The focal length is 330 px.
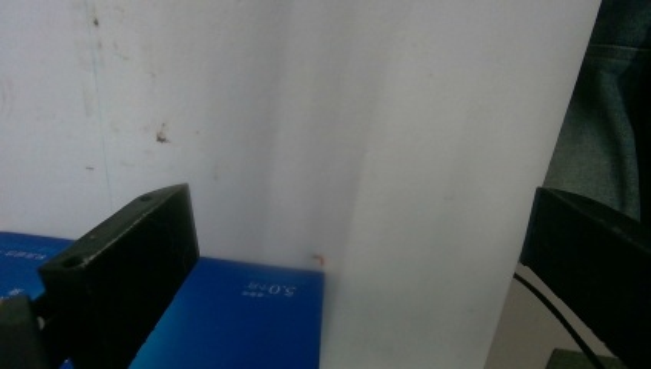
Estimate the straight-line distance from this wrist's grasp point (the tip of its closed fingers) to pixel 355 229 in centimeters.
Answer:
12.6

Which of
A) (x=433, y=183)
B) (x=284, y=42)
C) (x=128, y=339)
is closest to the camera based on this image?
(x=128, y=339)

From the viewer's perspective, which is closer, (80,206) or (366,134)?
(366,134)

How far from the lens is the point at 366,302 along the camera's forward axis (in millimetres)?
256

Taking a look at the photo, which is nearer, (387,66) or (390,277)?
(387,66)

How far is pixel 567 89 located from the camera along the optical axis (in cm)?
20.4

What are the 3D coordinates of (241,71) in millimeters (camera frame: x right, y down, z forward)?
(-52, -70, 205)

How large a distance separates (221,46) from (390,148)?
0.12 metres

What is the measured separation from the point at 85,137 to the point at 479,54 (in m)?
0.26

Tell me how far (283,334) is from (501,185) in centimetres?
16.9

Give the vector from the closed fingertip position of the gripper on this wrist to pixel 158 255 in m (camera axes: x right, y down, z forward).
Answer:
(-0.050, 0.010, -0.034)

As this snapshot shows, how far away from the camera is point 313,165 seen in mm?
223

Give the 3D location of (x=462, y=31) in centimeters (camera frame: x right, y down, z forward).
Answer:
(8.1, -9.0, 19.5)

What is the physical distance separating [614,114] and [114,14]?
0.41 m

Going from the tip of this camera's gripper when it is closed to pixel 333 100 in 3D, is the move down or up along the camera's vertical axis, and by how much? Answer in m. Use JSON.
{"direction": "up", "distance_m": 0.060}

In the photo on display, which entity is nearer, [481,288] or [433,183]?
[433,183]

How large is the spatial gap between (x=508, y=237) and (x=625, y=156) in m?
0.18

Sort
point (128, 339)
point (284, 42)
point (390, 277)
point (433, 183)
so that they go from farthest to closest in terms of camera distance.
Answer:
point (390, 277) > point (433, 183) > point (284, 42) > point (128, 339)

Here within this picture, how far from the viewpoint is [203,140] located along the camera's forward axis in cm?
22.0

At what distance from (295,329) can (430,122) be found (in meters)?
0.15

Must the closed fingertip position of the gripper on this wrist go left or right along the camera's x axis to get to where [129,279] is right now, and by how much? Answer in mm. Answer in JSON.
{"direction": "left", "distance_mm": 51}

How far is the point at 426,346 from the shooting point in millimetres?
269

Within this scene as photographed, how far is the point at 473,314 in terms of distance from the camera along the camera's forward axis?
0.845 feet

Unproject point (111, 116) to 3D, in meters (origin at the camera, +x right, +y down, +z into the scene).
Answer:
(-0.140, -0.045, 0.216)

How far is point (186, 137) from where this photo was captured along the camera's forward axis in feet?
0.72

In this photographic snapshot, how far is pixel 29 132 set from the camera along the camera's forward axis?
22.1 centimetres

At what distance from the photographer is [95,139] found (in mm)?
221
